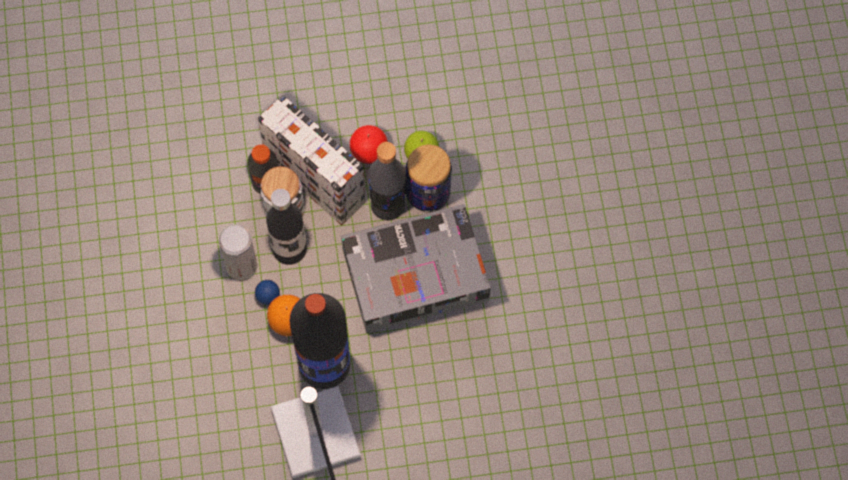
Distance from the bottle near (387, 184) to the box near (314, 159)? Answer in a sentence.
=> A straight line from the box near (314, 159) to the bottle near (387, 184) would be 0.13 m long.
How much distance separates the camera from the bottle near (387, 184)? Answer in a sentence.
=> The bottle near (387, 184) is at a depth of 2.91 m.
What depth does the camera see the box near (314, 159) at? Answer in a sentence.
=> The estimated depth of the box near (314, 159) from the camera is 2.91 m.
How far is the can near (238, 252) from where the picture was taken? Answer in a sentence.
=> The z-distance from the camera to the can near (238, 252) is 2.88 m.
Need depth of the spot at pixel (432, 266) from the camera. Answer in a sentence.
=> From where the picture was taken, the spot at pixel (432, 266) is about 2.95 m away.
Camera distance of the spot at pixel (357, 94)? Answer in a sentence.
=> The spot at pixel (357, 94) appears at a camera distance of 3.13 m.
